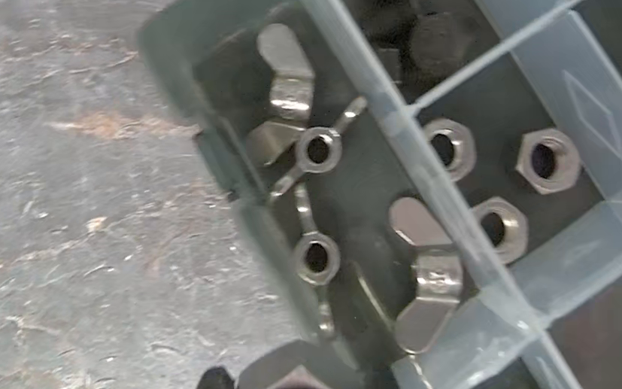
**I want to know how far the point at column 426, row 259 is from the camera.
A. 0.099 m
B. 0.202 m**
B

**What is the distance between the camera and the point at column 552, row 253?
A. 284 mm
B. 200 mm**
B

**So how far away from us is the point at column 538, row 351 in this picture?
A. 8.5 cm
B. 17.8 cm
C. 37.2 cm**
B

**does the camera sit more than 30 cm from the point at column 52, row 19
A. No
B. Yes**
A

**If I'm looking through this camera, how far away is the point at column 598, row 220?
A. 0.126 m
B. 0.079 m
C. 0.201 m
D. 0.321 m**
C

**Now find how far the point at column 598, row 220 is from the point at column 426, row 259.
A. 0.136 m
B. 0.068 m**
B

